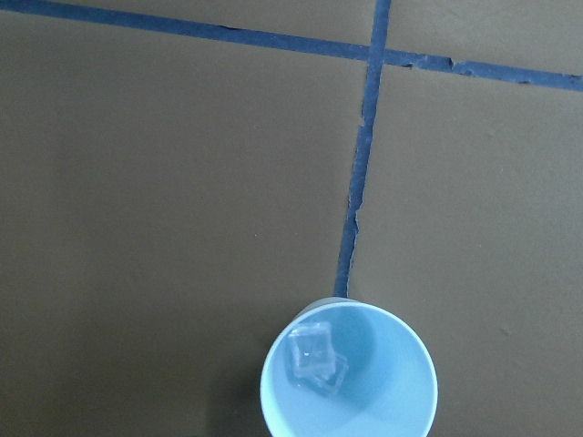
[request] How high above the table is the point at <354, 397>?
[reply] 2.1 centimetres.
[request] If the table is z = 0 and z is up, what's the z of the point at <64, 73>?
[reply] 0.0 centimetres.
